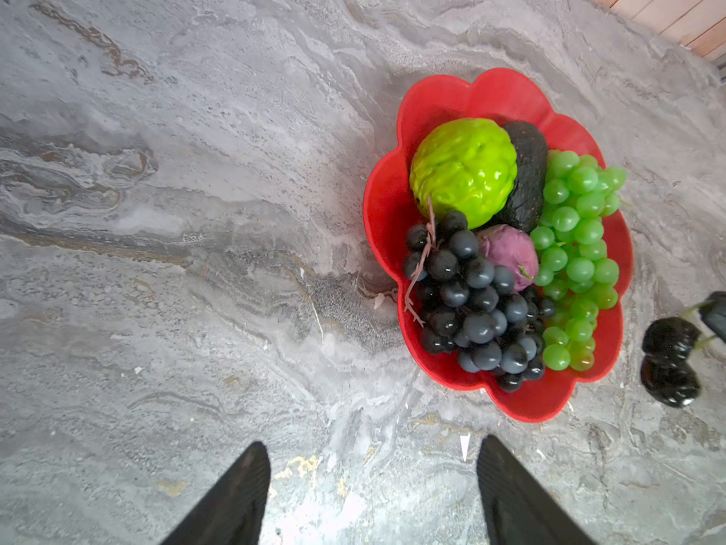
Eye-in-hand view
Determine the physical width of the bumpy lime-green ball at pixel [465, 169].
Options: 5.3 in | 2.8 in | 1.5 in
2.8 in

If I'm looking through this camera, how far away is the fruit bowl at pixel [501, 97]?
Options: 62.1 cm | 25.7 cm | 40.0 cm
25.7 cm

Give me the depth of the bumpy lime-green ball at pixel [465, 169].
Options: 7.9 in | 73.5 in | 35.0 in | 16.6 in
7.9 in

